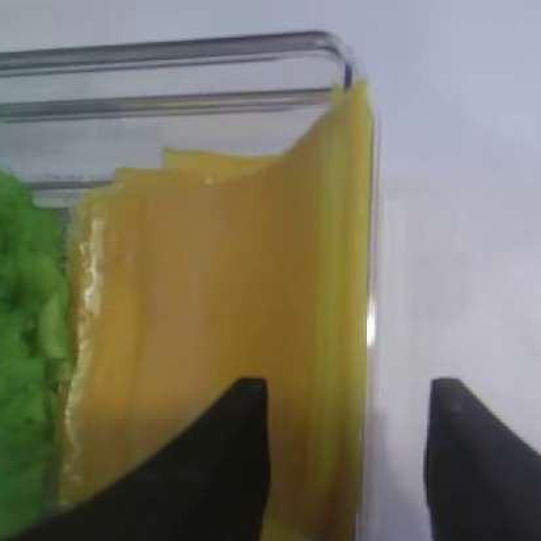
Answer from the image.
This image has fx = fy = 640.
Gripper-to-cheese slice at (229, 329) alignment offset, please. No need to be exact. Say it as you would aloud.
three centimetres left; zero centimetres up
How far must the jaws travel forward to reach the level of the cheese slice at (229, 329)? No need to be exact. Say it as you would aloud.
four centimetres
